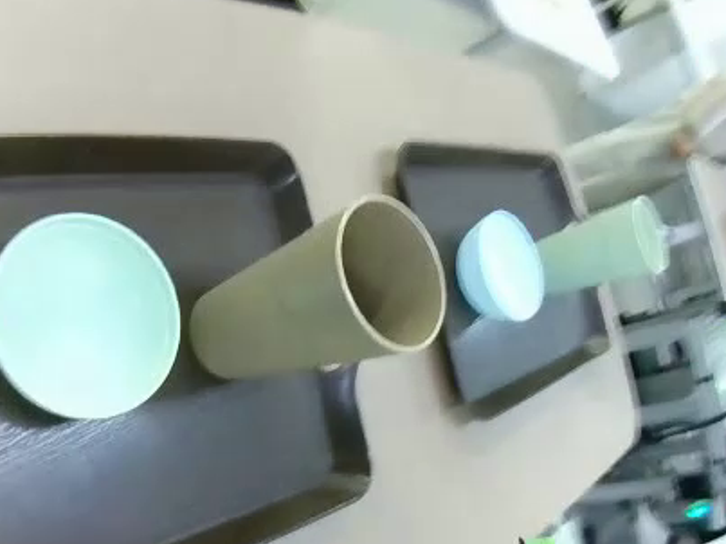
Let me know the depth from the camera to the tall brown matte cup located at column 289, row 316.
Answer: 36.1 cm
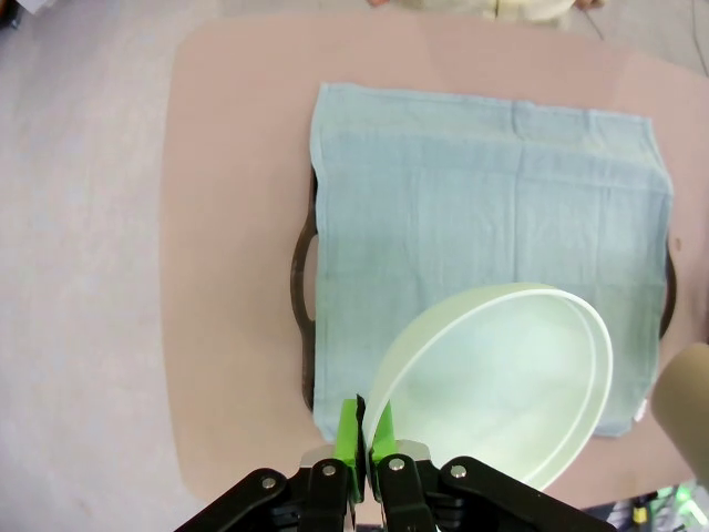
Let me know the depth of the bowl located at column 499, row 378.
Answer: 18.6 cm
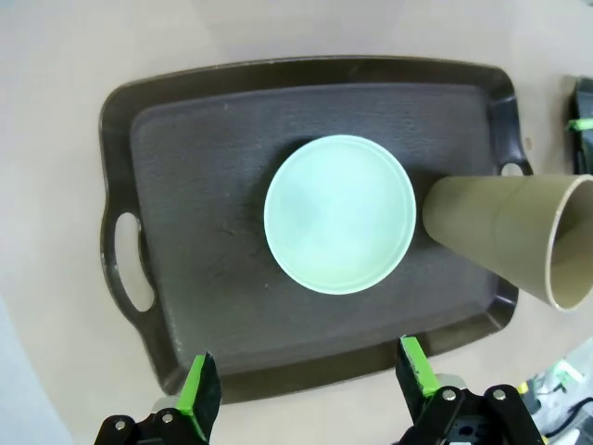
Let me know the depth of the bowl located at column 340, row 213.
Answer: 27.0 cm
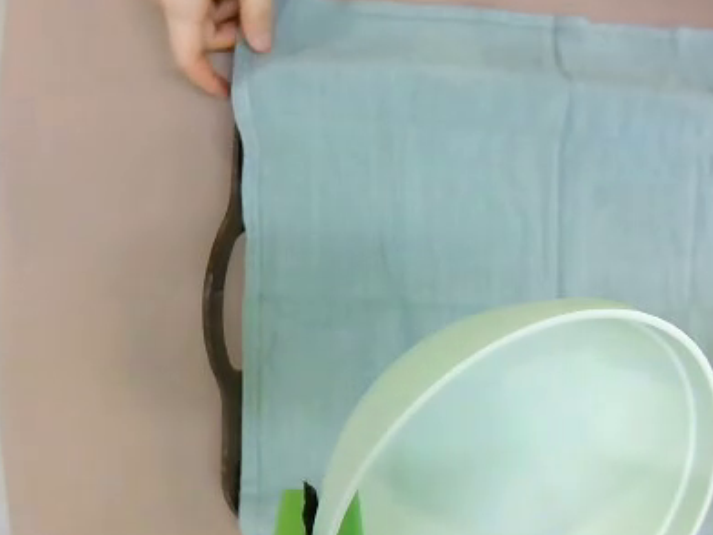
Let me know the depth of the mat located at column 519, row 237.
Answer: 40.3 cm
